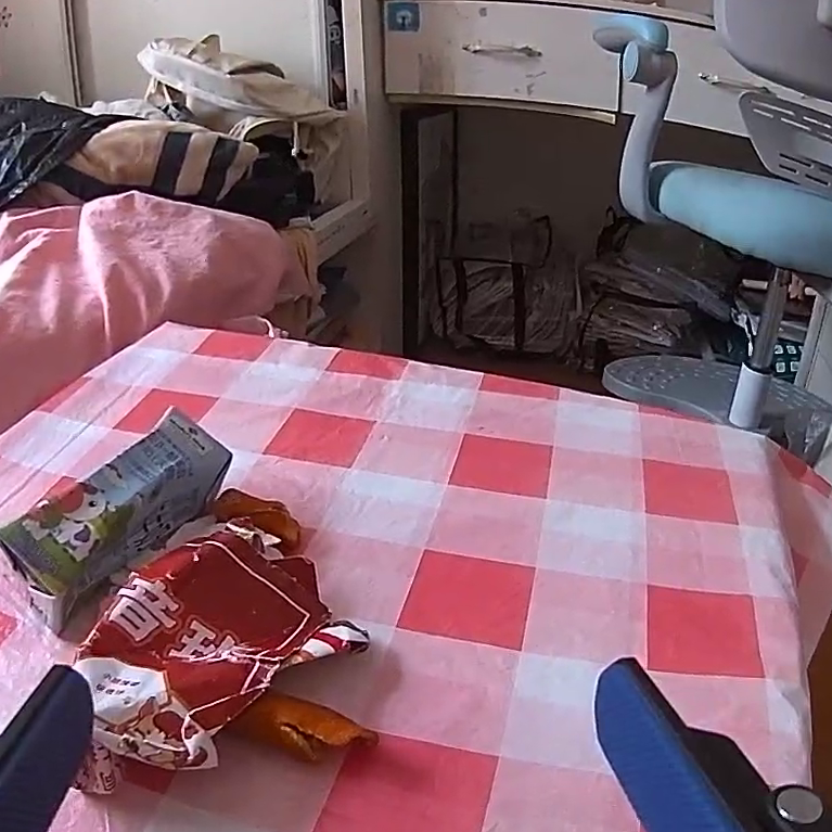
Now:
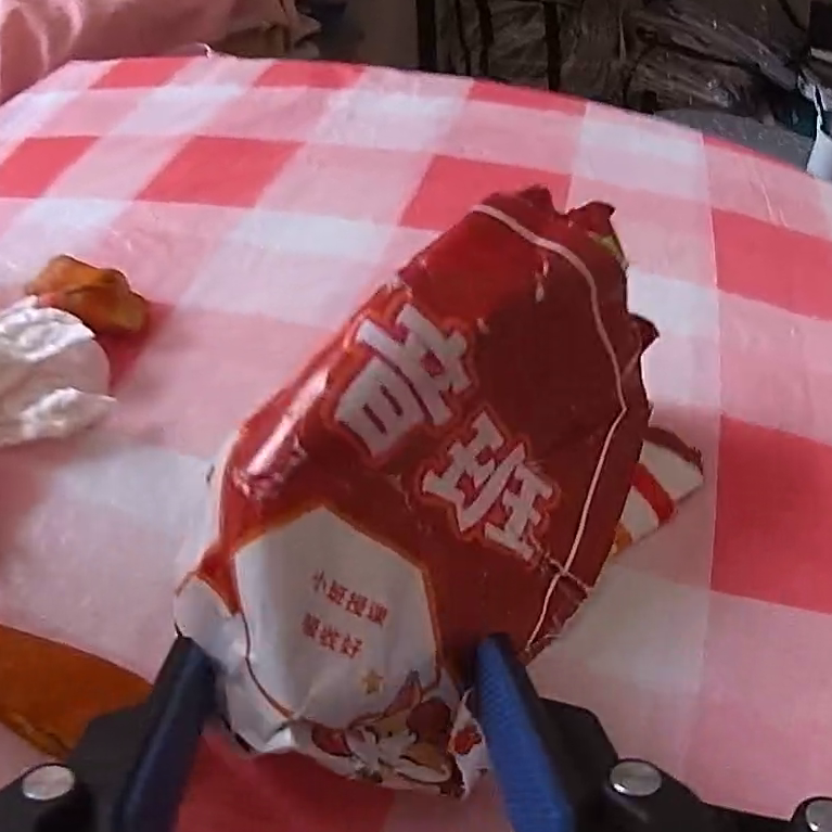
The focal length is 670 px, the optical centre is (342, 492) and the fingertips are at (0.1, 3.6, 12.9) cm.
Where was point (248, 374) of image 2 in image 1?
[374, 574]
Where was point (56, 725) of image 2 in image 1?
[328, 739]
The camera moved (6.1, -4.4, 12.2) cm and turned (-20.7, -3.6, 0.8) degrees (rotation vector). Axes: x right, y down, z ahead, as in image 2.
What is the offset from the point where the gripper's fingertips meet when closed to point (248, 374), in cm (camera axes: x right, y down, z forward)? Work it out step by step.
In image 1: (374, 574)
Lens distortion: small
With the camera's turn undone = (374, 574) rotated by (20.7, 3.6, -0.8) degrees = (417, 327)
Parallax in x = 417 − 248 = 169 px
Pixels from centre = 417 − 342 = 75 px
Depth = (focal length × move right − pixels from centre × move ahead) ÷ parallax = (670 × 6.1 − 75 × 12.2) ÷ 169 = (4087 − 915) ÷ 169 = 3172 ÷ 169 = 18.8 cm
Right of the camera = (x − centre x) × depth ÷ focal length = (248 − 342) × 18.8 ÷ 670 = -2.6 cm
Down from the camera = (y − centre y) × depth ÷ focal length = (374 − 492) × 18.8 ÷ 670 = -3.3 cm
From the fingertips = (right, down, depth) − fingertips = (-2.6, -3.3, 18.8) − (0.1, 3.6, 12.9) = (-2.7, -6.9, 5.9) cm
Between the fingers? no
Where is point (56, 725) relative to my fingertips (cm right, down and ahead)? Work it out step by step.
In image 1: (328, 739)
Lens distortion: too large to triangulate
Depth by eye ≈ 11.8 cm
Right of the camera ≈ -5.6 cm
Down from the camera ≈ 4.6 cm
From the fingertips = (right, down, depth) − fingertips = (-5.6, 4.6, 11.8) − (0.1, 3.6, 12.9) = (-5.7, 1.0, -1.1) cm
Between the fingers? no
